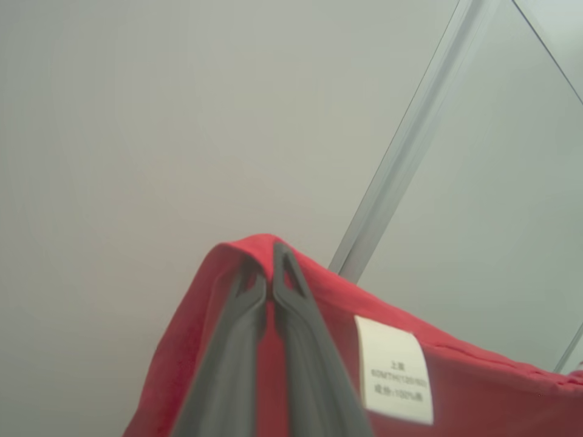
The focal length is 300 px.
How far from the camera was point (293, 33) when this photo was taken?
0.345 meters

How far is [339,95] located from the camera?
0.396 m

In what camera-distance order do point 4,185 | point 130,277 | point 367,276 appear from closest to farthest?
point 4,185 → point 130,277 → point 367,276

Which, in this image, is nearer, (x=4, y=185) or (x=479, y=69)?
(x=4, y=185)

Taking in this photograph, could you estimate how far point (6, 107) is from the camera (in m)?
0.243

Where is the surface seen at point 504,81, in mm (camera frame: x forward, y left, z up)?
(524, -359, 232)

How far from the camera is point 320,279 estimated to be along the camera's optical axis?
0.128 m

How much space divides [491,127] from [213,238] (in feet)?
1.691

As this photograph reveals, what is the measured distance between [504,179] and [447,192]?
15.6 centimetres

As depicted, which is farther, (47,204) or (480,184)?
(480,184)

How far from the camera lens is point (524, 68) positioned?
0.531 m

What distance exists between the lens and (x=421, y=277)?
587 mm

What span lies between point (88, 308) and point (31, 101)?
0.220 meters

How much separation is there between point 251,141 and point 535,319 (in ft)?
3.112

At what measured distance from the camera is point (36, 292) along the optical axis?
291 mm

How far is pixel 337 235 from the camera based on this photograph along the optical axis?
0.475 m

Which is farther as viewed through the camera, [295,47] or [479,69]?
[479,69]

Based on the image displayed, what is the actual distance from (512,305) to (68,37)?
3.250 ft

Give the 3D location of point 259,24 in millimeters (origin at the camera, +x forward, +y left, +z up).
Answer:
(325, 34, 208)

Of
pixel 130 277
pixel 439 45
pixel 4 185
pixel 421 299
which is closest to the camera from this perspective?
pixel 4 185

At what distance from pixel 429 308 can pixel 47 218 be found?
25.95 inches

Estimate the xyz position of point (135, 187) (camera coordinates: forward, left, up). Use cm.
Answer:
(31.4, 16.8, 3.4)

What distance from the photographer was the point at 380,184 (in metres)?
0.478
